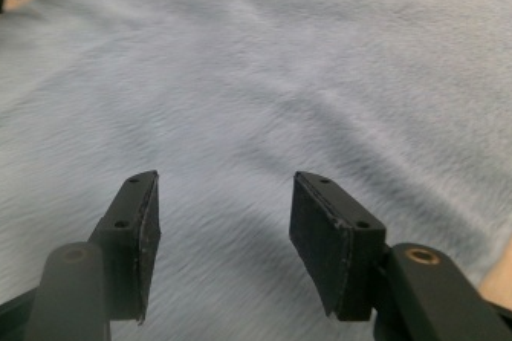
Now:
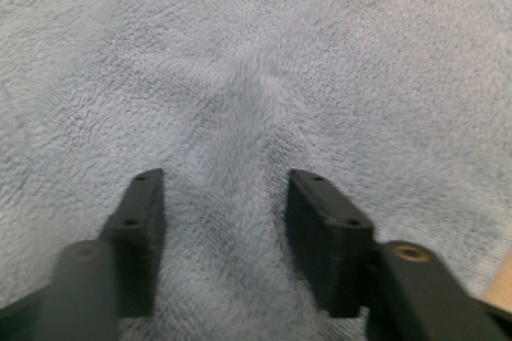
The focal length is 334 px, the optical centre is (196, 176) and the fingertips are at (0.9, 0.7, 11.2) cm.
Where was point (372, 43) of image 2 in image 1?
[415, 52]
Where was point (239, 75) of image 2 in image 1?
[304, 84]
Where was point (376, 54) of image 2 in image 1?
[419, 60]
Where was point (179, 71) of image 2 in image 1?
[258, 82]
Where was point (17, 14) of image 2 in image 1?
[134, 48]
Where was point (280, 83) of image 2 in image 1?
[338, 91]
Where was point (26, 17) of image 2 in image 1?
[141, 50]
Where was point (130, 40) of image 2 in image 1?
[220, 63]
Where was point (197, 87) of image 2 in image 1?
[273, 94]
